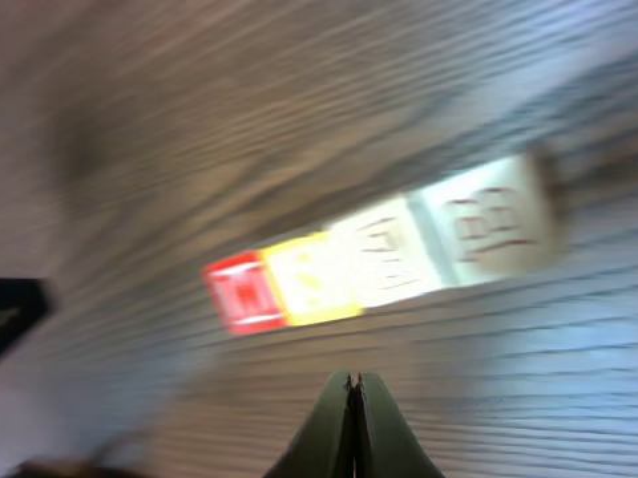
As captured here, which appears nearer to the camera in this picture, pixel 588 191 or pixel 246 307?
pixel 588 191

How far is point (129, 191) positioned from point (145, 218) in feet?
0.053

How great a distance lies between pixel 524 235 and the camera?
105 mm

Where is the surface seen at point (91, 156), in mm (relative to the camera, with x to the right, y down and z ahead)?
(-122, -45, 240)

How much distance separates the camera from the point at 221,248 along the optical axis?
0.681 ft

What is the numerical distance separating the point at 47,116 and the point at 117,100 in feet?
0.208

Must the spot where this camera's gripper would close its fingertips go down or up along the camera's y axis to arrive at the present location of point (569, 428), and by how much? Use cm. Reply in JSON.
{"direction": "down", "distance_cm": 3.2}

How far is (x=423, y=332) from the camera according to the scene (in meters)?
0.163

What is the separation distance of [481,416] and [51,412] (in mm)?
365

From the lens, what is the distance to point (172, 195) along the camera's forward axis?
0.215m

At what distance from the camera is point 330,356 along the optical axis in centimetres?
19.2

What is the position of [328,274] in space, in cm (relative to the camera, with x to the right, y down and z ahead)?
(0.4, 1.1, 14.0)

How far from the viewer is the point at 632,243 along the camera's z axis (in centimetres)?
11.7

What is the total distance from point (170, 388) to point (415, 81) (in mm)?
227

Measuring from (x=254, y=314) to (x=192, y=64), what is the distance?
10.7cm

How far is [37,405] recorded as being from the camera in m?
0.384

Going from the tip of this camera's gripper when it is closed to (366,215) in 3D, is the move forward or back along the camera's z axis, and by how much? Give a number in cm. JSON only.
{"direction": "forward", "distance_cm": 3.3}

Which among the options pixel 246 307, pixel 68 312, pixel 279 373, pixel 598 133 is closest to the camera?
pixel 598 133

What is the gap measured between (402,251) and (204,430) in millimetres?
200

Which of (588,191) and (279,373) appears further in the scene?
(279,373)

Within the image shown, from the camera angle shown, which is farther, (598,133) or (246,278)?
(246,278)

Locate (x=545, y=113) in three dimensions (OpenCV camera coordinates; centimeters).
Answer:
(6.6, -3.6, 12.0)

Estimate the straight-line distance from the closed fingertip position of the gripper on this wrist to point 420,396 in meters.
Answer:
0.090

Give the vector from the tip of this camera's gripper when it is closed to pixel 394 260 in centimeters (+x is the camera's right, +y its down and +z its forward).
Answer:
(1.5, -2.8, 3.2)

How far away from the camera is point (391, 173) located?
0.151 meters

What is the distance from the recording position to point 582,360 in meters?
0.134

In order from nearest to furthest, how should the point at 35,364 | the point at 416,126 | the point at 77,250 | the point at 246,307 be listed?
the point at 416,126 → the point at 246,307 → the point at 77,250 → the point at 35,364
